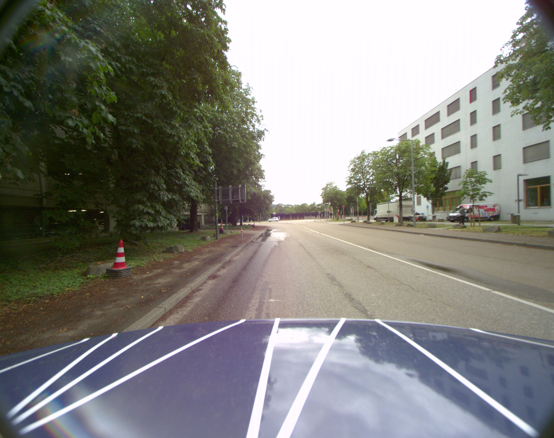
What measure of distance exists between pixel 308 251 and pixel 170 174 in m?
7.10

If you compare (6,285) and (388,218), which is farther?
(388,218)

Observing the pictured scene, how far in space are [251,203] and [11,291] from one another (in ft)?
91.0

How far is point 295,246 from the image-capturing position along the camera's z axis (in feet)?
38.1

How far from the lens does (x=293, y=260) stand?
7830 mm

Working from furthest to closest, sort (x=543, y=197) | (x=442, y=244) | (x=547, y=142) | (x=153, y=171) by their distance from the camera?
(x=543, y=197) > (x=547, y=142) > (x=442, y=244) > (x=153, y=171)

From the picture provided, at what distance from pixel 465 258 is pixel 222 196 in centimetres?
1365

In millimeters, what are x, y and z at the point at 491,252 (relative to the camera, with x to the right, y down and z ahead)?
(8412, 1245, 7671)

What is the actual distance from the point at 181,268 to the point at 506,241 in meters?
14.4

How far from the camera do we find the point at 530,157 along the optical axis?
22.6 metres

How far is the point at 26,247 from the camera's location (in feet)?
29.0

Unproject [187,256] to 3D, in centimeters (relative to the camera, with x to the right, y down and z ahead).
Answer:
(-404, 157, 868)

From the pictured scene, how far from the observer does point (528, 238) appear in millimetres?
9654

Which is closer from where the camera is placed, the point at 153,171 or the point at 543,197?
the point at 153,171

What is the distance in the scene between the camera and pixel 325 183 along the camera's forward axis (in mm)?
53384

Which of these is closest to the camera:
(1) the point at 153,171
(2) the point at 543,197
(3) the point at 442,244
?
(1) the point at 153,171

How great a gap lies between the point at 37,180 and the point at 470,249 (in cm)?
1509

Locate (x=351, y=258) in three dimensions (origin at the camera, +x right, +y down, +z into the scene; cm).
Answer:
(291, 148, 774)

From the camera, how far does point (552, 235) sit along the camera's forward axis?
9.11 m

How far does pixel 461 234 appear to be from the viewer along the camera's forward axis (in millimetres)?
12453

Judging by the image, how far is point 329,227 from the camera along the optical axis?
27524 millimetres

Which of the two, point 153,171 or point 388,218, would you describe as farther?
point 388,218

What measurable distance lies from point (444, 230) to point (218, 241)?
1697 centimetres
